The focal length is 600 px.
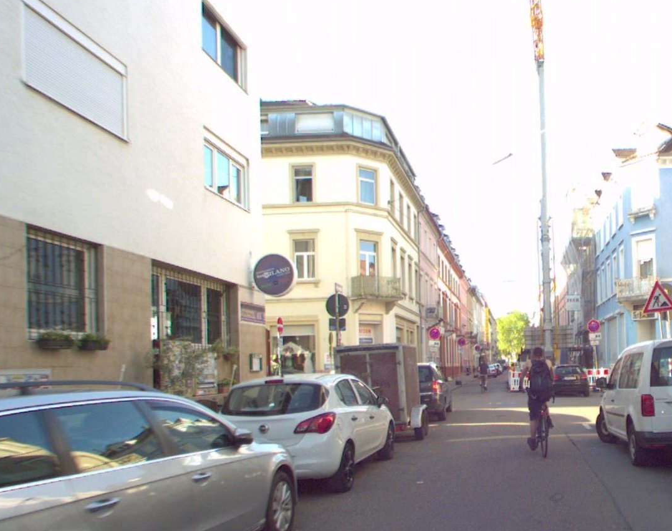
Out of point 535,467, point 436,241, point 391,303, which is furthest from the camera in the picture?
point 436,241

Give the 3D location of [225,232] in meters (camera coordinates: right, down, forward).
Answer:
(-2.16, -0.63, 14.43)

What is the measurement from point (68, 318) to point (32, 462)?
749 cm

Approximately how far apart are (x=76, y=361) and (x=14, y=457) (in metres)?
6.74

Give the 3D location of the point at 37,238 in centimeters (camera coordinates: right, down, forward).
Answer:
(-376, -26, 964)

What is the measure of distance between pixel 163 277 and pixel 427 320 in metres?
31.7

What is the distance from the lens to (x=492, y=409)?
18303 mm

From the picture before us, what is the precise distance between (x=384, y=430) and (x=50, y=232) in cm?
528

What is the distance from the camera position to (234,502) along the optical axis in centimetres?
455

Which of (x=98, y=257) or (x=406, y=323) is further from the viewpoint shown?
(x=406, y=323)

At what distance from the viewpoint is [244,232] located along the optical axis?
1546 centimetres

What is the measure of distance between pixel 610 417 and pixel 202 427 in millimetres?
7539

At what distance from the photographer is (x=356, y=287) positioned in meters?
29.5

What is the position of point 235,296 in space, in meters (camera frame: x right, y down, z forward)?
(-2.05, 0.76, 14.72)

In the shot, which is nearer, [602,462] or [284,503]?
[284,503]

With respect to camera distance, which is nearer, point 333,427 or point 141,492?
point 141,492

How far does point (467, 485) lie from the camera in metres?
7.02

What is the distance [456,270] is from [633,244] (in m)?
37.5

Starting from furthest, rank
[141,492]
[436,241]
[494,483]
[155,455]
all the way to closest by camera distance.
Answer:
1. [436,241]
2. [494,483]
3. [155,455]
4. [141,492]

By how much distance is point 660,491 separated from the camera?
591 centimetres

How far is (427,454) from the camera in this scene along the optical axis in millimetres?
9817

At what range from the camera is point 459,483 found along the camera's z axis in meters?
7.21

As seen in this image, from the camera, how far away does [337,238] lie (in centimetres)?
3037
